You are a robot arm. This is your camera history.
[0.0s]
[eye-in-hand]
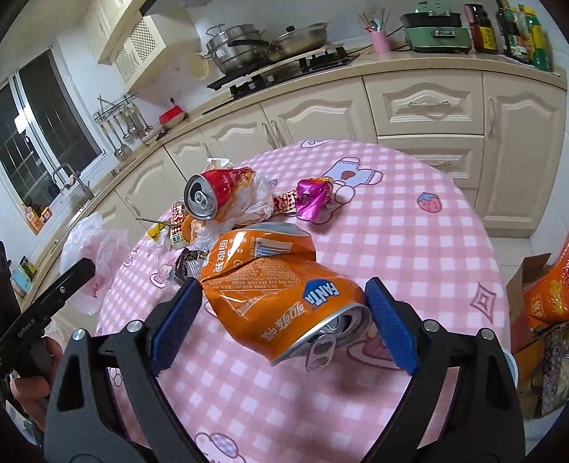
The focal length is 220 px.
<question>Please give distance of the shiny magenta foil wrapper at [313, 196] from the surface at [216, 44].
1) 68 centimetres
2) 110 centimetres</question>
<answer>2</answer>
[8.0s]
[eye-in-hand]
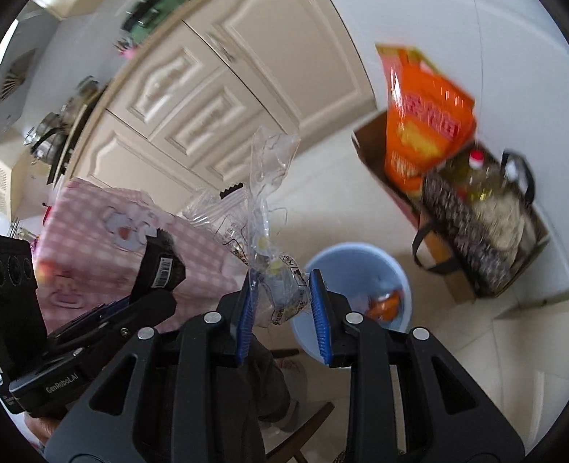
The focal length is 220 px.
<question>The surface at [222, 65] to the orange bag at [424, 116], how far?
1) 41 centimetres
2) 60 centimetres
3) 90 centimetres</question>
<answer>2</answer>
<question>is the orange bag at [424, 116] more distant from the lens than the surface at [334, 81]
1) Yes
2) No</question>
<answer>2</answer>
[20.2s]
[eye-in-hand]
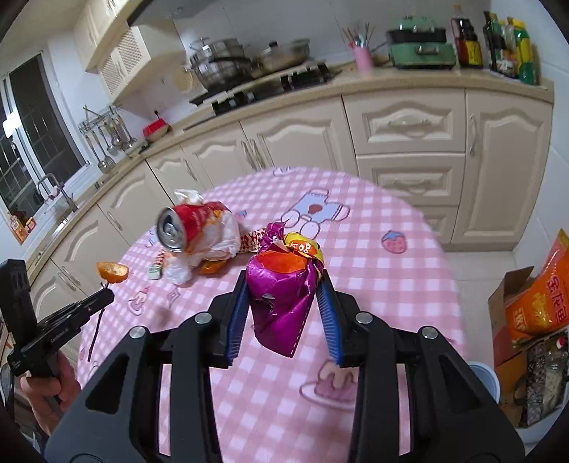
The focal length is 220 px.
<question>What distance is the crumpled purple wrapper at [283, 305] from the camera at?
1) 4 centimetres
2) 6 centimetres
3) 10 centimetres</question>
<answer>3</answer>
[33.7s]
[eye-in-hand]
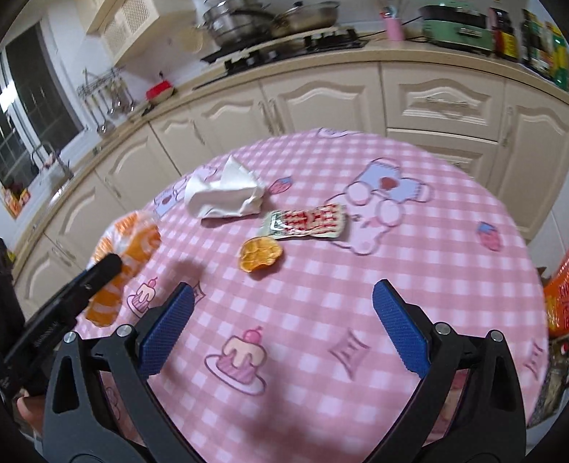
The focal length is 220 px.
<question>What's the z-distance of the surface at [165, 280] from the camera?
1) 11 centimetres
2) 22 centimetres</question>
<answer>2</answer>
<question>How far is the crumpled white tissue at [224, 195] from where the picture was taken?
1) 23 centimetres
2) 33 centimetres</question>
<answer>1</answer>
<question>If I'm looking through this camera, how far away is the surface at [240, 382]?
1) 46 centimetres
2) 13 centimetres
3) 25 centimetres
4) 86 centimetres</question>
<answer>2</answer>
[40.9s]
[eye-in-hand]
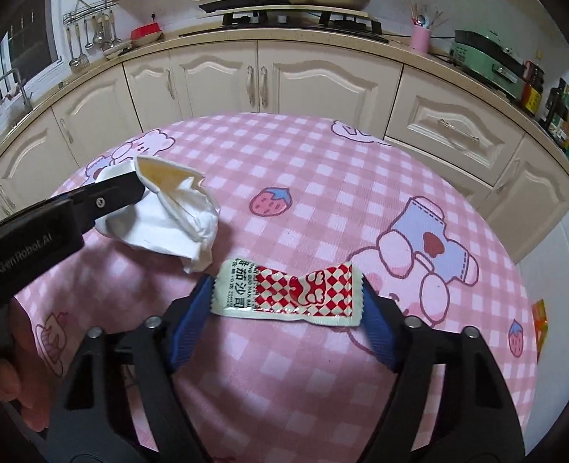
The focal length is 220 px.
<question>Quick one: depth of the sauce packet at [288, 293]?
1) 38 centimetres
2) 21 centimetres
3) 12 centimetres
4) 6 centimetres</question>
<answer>3</answer>
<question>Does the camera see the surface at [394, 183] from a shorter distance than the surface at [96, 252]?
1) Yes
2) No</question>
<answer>2</answer>
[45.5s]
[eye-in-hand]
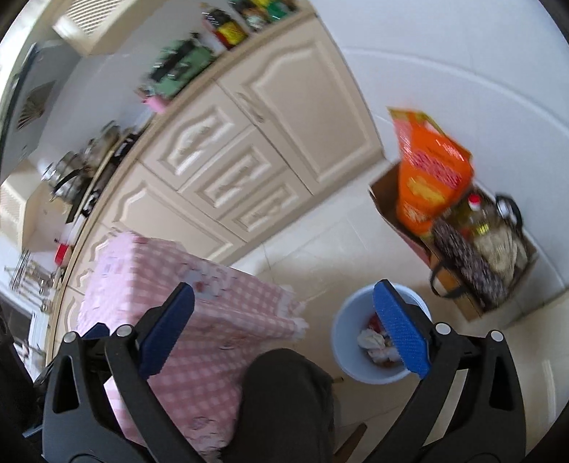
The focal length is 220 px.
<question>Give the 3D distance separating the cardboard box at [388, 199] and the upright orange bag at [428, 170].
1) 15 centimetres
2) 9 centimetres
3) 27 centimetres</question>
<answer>3</answer>
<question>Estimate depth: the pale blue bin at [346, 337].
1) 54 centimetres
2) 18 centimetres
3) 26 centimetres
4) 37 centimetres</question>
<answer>1</answer>
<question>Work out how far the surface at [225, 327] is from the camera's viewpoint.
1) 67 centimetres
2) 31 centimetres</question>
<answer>2</answer>
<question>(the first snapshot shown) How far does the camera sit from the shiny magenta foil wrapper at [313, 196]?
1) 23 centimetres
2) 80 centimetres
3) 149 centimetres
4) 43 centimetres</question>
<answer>1</answer>
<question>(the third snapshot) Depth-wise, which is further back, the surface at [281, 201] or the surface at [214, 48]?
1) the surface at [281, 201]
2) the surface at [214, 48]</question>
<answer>2</answer>
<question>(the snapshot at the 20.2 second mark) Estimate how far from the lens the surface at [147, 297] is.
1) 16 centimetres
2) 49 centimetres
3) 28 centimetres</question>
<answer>3</answer>
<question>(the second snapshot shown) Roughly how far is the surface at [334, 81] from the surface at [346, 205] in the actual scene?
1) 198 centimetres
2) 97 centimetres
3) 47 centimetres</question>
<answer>3</answer>
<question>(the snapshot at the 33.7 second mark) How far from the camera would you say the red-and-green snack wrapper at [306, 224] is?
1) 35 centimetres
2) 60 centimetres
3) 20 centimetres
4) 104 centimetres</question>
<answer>3</answer>
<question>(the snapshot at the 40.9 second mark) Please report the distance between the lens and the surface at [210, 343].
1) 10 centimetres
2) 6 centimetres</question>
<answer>1</answer>
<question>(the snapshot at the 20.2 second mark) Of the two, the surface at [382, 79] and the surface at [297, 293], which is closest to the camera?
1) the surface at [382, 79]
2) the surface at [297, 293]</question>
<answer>2</answer>
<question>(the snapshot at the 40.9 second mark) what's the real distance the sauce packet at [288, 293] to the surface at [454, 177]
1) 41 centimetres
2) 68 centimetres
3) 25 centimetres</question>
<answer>2</answer>
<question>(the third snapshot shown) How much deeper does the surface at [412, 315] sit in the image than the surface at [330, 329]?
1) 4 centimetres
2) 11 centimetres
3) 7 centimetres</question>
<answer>3</answer>
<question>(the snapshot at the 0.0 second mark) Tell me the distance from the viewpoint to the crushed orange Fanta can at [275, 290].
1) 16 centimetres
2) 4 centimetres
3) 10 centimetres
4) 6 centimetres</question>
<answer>3</answer>
